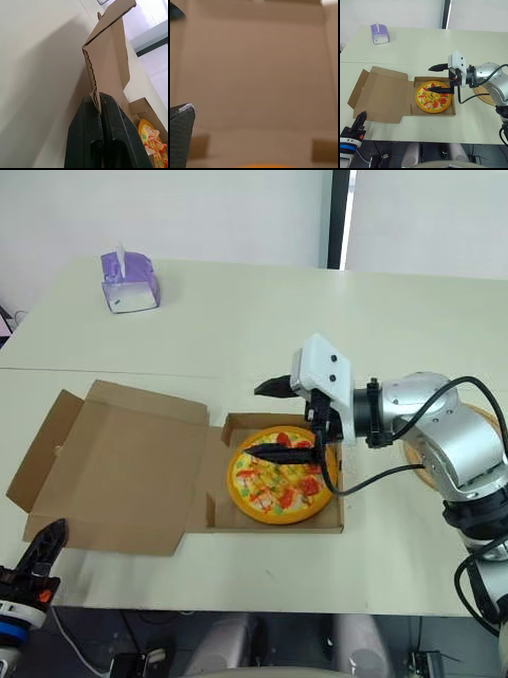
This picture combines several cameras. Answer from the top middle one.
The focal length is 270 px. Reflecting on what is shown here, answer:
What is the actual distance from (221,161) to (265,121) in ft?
0.203

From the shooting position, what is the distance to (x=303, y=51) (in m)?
0.343

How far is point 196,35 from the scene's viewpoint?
335mm

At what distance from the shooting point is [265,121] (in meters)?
0.290

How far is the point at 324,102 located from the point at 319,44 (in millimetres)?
82

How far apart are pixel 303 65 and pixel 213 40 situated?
11.3 cm

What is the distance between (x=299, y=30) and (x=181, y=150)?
0.960 feet

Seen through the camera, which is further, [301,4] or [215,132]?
[301,4]

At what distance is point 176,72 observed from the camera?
1.020 feet

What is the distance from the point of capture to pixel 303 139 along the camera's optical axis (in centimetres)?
28.1

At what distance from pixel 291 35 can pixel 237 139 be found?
6.01 inches

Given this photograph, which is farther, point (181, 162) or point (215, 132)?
point (215, 132)

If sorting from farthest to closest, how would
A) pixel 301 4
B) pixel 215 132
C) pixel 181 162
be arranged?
pixel 301 4, pixel 215 132, pixel 181 162

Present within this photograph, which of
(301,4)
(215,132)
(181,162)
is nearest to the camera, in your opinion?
(181,162)

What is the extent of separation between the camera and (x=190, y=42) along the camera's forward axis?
0.330 meters

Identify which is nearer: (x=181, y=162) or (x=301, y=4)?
(x=181, y=162)

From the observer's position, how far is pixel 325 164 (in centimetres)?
26.3

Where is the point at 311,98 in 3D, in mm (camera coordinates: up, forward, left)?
(-16, 313, -67)

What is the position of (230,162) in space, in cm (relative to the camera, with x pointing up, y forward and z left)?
(-7.4, 26.1, 2.2)

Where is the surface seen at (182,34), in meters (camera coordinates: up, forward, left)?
(0.059, 0.333, 0.085)

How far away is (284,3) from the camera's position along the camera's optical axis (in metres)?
0.367

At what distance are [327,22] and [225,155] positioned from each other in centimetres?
21.8

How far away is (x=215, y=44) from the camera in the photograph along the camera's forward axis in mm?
331
